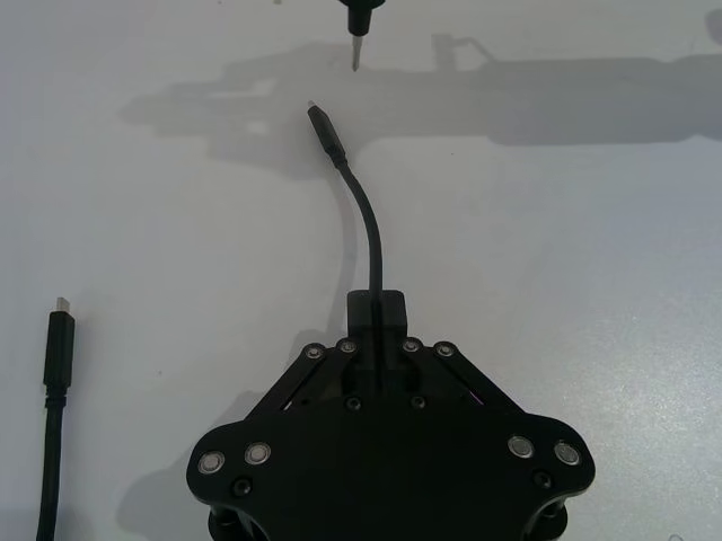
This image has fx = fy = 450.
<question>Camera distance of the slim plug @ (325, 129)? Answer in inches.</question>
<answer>8.9 in.</answer>
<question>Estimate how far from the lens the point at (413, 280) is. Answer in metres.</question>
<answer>That's 0.187 m.</answer>
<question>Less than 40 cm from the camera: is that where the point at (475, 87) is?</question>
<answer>yes</answer>
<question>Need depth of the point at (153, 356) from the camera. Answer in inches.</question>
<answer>About 6.3 in.</answer>
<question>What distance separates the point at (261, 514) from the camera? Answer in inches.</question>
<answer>Its depth is about 3.5 in.</answer>
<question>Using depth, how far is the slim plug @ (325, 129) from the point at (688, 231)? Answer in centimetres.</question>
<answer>I get 19.0 cm.</answer>
